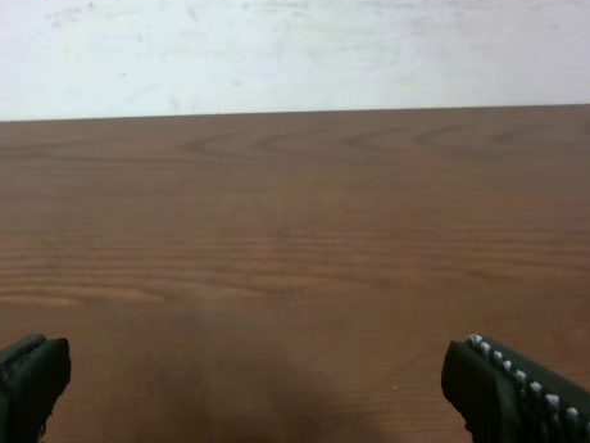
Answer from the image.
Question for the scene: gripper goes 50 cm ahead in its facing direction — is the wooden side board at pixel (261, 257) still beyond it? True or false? False
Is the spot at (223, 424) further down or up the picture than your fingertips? Down
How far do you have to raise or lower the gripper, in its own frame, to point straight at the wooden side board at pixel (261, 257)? Down by 11.5 cm
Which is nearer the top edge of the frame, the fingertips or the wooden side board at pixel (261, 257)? The wooden side board at pixel (261, 257)
